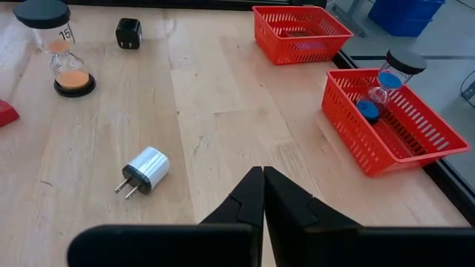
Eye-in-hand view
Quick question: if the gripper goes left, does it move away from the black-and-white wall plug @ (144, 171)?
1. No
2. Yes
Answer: 1
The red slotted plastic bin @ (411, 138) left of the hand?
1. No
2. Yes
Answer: 1
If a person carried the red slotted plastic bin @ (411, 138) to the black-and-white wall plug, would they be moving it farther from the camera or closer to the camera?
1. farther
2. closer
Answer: 2
